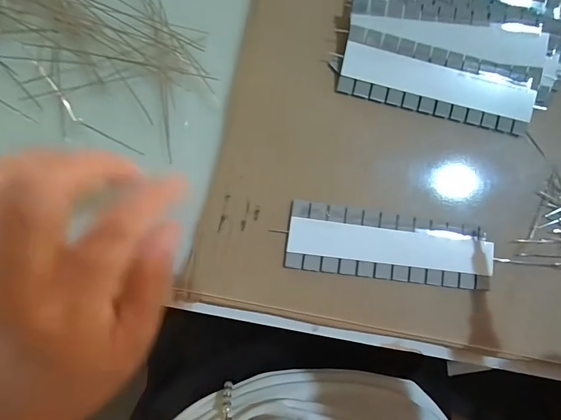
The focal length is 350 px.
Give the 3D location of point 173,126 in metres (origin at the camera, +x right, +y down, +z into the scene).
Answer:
(-0.060, -0.048, 0.209)

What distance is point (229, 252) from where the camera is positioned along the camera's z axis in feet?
0.675

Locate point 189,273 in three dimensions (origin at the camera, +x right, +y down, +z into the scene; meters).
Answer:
(-0.050, 0.036, 0.204)

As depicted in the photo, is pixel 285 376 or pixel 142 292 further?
pixel 285 376

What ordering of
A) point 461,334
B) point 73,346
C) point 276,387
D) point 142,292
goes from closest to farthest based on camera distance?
point 73,346 → point 142,292 → point 461,334 → point 276,387

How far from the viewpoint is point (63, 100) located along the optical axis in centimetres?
20.8

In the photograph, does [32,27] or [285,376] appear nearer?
[32,27]

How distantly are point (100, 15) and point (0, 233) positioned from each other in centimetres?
14.3

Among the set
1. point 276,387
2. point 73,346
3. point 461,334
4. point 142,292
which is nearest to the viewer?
point 73,346

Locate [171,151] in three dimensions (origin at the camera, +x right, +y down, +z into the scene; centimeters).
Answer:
(-6.1, -3.3, 20.8)

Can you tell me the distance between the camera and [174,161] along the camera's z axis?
0.208m

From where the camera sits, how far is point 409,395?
328mm

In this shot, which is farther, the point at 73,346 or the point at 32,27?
the point at 32,27

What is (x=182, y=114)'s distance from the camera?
0.689 ft

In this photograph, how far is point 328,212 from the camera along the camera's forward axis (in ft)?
0.676

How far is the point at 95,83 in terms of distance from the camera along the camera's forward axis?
20.9 centimetres

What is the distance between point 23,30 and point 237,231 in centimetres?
16.4

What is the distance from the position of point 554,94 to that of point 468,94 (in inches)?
2.54

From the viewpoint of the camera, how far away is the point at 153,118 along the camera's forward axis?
208 millimetres

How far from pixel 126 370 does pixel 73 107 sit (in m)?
0.142

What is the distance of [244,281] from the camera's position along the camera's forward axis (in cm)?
20.5

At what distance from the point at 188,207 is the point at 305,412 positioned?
0.200 m

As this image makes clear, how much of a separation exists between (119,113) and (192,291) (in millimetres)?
107
